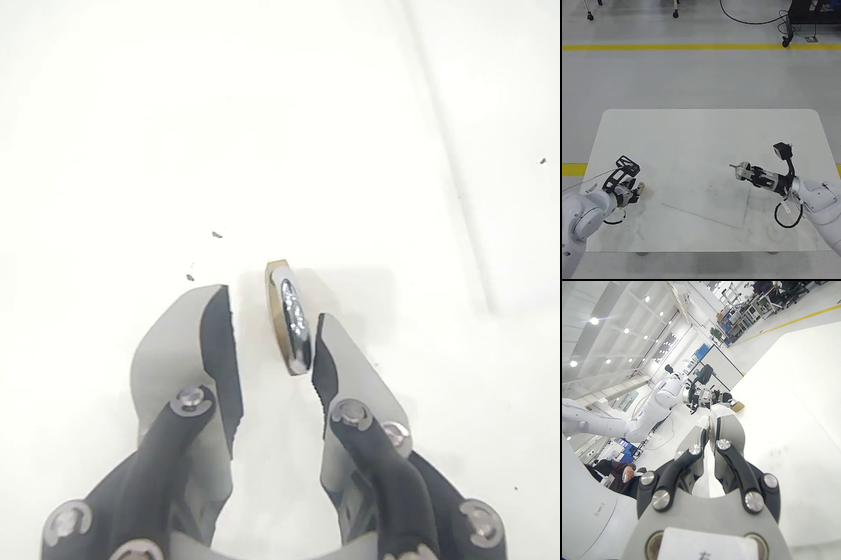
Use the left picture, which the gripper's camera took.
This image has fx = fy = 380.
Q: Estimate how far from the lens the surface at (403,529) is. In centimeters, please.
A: approximately 6.3 centimeters
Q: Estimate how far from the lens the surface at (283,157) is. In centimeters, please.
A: approximately 17.3 centimeters
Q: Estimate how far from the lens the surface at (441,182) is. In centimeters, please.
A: approximately 16.7 centimeters
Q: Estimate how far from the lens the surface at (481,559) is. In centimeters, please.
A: approximately 6.2 centimeters
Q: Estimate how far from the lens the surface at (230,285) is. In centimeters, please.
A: approximately 17.3 centimeters
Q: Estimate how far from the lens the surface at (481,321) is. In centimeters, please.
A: approximately 16.3 centimeters
